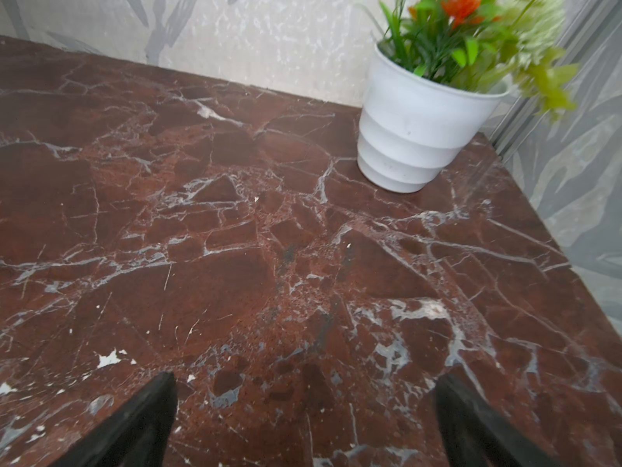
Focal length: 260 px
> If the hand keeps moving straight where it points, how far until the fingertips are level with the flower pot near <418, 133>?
About 19.0 cm.
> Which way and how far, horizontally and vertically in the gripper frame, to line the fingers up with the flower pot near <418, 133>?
You'd move 11.0 cm right and 5.7 cm up.
